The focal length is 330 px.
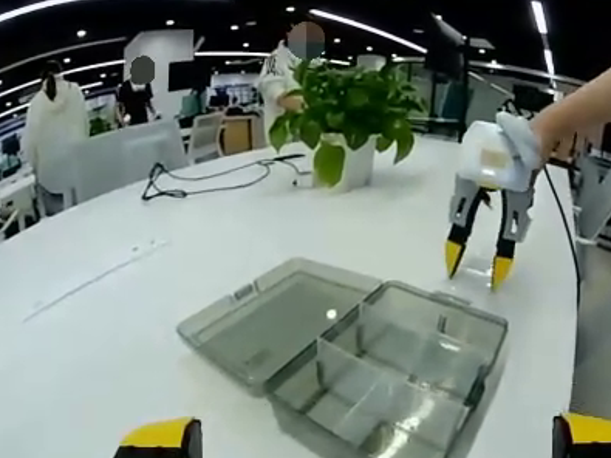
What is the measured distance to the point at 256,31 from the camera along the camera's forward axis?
16.690 ft

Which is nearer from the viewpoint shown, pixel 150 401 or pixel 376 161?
pixel 150 401

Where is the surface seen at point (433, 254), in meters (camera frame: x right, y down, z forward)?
(0.180, 0.034, 0.435)

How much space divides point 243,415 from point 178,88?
12.674 ft

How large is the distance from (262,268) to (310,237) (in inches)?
4.42

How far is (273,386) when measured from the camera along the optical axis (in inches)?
7.67

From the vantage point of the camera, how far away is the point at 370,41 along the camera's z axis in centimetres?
497.4

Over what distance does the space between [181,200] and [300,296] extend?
0.541m

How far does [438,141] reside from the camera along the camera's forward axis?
5.645 feet

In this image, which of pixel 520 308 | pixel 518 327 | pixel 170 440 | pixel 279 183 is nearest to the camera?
pixel 170 440

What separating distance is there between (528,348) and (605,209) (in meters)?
1.144

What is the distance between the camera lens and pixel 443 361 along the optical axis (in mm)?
223

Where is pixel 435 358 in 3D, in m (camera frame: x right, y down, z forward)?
(0.102, 0.103, 0.230)

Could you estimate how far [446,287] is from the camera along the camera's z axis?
0.356 metres

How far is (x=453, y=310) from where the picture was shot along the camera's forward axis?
24.9 cm

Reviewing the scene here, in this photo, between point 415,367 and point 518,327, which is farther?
point 518,327

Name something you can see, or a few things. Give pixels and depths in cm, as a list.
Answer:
- box [384,382]: 19.1 cm

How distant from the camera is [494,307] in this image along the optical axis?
1.023ft
